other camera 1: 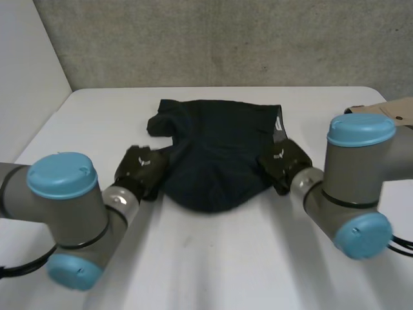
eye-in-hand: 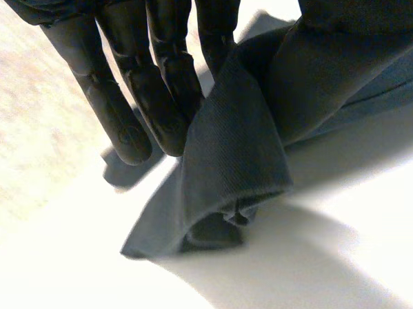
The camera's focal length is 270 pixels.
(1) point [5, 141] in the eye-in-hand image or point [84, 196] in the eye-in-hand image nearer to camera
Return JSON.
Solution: {"result": "point [84, 196] in the eye-in-hand image"}
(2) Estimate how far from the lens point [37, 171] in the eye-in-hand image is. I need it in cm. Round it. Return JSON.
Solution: {"result_cm": 58}
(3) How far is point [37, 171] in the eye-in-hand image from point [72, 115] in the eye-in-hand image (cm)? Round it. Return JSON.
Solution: {"result_cm": 14}
